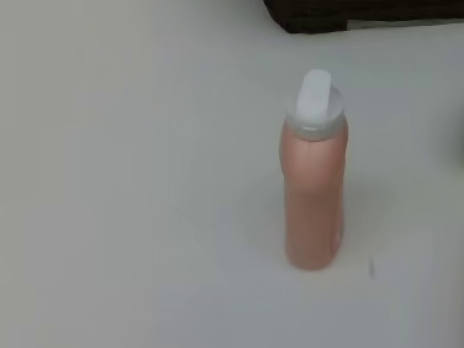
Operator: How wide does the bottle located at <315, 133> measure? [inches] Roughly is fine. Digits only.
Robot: 1
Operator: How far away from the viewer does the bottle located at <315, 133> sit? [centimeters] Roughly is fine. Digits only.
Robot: 33
